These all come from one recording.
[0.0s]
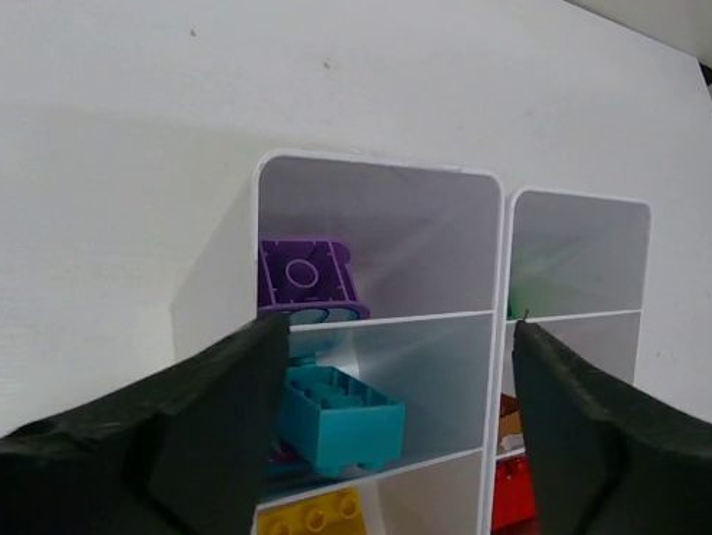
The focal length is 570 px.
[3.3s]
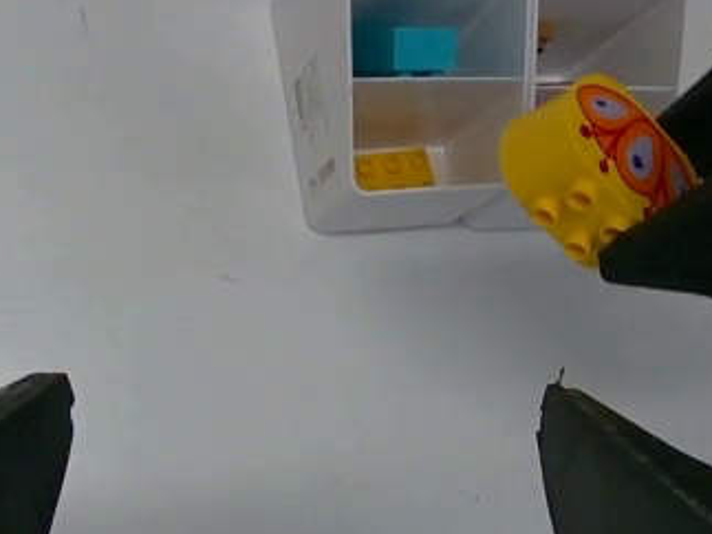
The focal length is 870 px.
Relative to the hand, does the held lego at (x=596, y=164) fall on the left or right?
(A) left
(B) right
B
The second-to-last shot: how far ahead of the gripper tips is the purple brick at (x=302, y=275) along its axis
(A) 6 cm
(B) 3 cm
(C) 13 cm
A
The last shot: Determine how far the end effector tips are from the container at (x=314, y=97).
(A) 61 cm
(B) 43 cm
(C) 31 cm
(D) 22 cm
C
